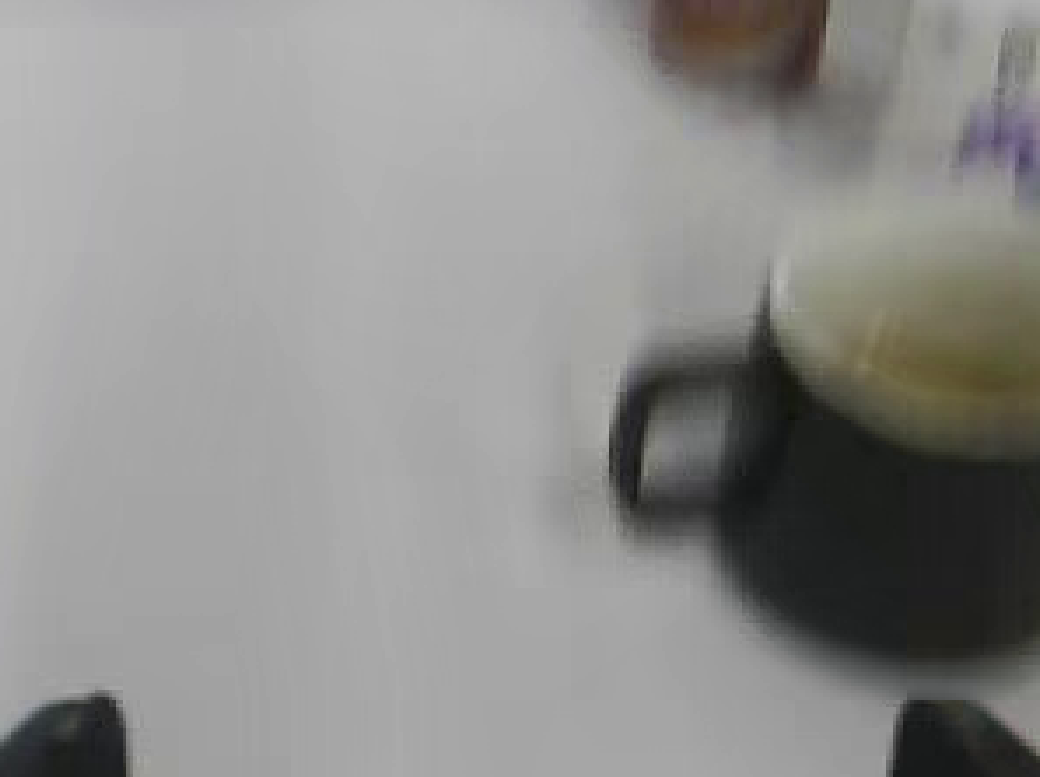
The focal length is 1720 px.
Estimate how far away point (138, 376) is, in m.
0.468
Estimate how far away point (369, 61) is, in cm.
58.3
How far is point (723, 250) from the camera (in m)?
0.506
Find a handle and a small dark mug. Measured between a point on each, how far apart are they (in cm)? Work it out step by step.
Handle: at (695, 369), depth ≈ 36.6 cm
Small dark mug: at (992, 341), depth ≈ 39.3 cm
Offset in the image plane ≈ 7.2 cm
Depth offset = 39.3 - 36.6 = 2.7 cm
Total distance = √(offset in the image plane² + depth offset²) = √(7.2² + 2.7²) = 7.7 cm
